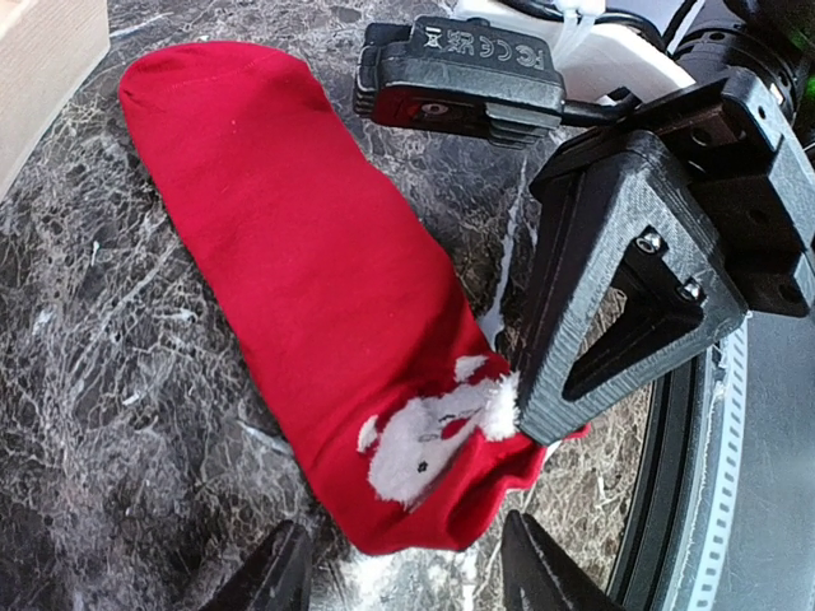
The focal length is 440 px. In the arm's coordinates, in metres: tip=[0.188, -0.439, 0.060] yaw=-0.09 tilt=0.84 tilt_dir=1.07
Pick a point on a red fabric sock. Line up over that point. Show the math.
Red fabric sock: at (383, 382)
Where the gripper would land: (357, 516)
Error right in the picture ≈ 0.010 m
Error up in the picture ≈ 0.042 m
Picture right, in the arm's axes = (cos(yaw), sin(yaw)) = (cos(-0.09), sin(-0.09)) = (0.996, -0.090)
Picture up, in the arm's axes = (-sin(yaw), cos(yaw)) = (0.090, 0.996)
Move = error right · picture right + error up · picture up = 0.010 · (0.996, -0.090) + 0.042 · (0.090, 0.996) = (0.014, 0.041) m
Target = tip + move = (0.188, -0.439) + (0.014, 0.041) = (0.202, -0.398) m
Distance to move = √(0.014² + 0.041²) = 0.043 m
Lined up before moving (within 0.02 m)? 0.043 ≥ 0.02, so no
